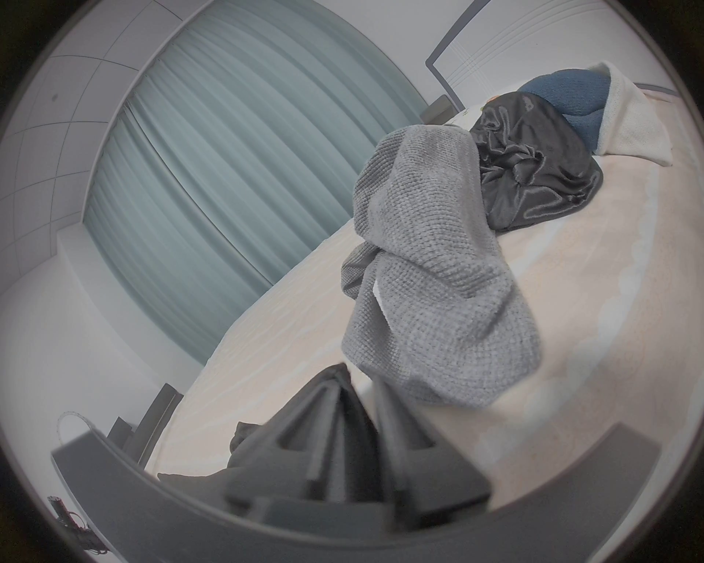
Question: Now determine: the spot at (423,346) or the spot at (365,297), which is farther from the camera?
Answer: the spot at (365,297)

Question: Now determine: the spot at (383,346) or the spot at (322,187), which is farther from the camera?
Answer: the spot at (322,187)

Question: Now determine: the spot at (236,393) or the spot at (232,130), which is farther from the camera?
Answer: the spot at (232,130)

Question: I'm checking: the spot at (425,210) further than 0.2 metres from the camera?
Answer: no

